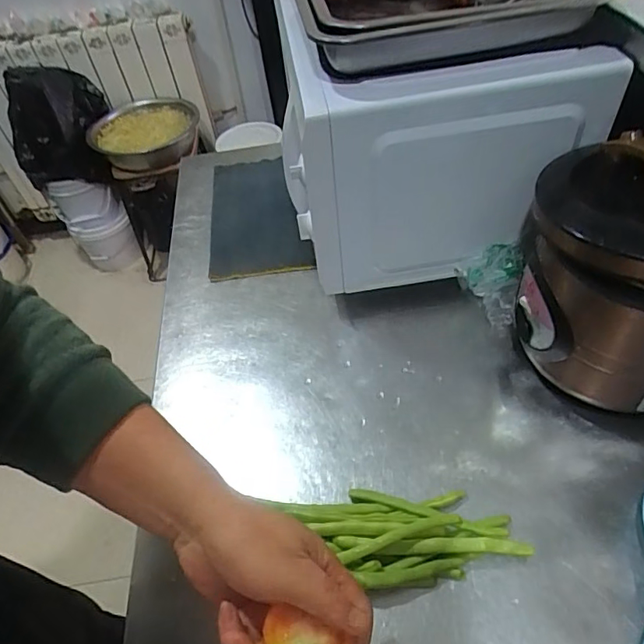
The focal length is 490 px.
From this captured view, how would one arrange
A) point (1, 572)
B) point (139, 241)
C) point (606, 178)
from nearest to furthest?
1. point (606, 178)
2. point (1, 572)
3. point (139, 241)

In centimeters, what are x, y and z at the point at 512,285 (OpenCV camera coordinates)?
(22.8, -4.4, 59.3)

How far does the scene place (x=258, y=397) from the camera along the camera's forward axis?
58.9 centimetres

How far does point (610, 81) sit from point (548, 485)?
39.7 cm

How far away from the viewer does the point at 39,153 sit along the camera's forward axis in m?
1.516

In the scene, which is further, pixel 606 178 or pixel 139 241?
pixel 139 241

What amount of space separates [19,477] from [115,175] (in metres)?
0.916

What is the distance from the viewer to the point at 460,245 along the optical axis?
0.593 m

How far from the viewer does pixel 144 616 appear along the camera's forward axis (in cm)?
44.7

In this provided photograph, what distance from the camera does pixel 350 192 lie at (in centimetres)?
54.8

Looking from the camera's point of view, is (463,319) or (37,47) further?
(37,47)

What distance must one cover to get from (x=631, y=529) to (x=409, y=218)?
38.0 centimetres

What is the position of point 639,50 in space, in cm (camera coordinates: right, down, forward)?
(30.7, -26.3, 47.8)

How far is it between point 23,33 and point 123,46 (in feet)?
0.955

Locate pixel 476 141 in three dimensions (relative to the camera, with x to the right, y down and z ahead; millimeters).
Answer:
(158, -184, 503)

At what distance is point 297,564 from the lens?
0.992ft

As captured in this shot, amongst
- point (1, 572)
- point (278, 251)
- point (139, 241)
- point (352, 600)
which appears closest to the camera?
point (352, 600)

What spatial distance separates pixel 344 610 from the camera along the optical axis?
301mm

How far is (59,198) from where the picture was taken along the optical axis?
165.7 cm

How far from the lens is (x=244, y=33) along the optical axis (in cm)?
144.5

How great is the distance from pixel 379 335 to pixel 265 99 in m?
1.282

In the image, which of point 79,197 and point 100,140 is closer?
point 100,140

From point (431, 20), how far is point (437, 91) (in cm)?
5.9
